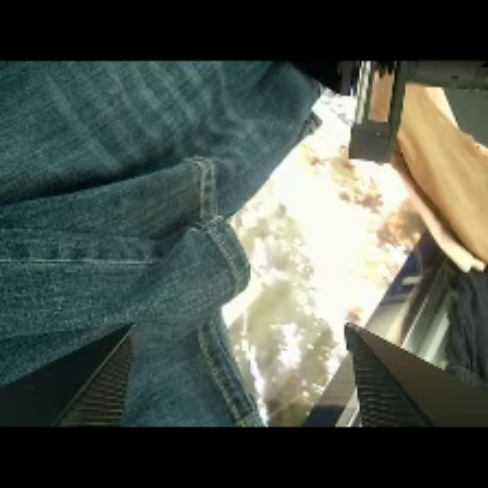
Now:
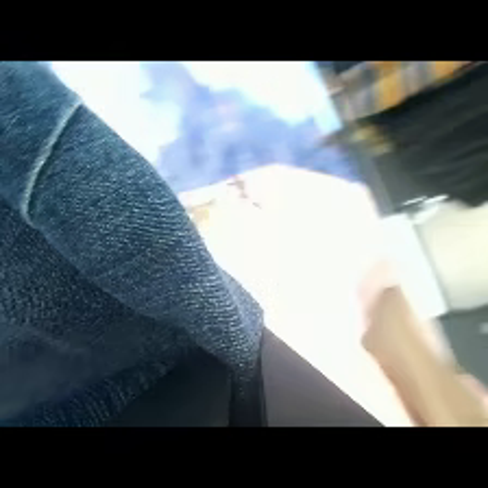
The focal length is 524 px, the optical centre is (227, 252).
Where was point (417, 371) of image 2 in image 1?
[442, 142]
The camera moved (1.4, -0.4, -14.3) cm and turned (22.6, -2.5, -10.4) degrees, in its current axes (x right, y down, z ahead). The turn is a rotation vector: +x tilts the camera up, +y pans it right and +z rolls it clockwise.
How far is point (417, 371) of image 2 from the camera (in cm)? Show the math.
Same point in image 1: (442, 142)
Lens distortion: small
Corrected for the turn = (442, 142) rotated by (-22.6, 2.5, 10.4) degrees = (470, 395)
Shift in x = 470 - 417 = 53 px
Pixels from centre = 470 - 227 = 243 px
Depth = (focal length * move right - pixels from centre * move ahead) / shift = (524 * 1.4 - 243 * (-14.3)) / 53 = (733.6 - (-3474.9)) / 53 = 4208.5 / 53 = 79.4 cm
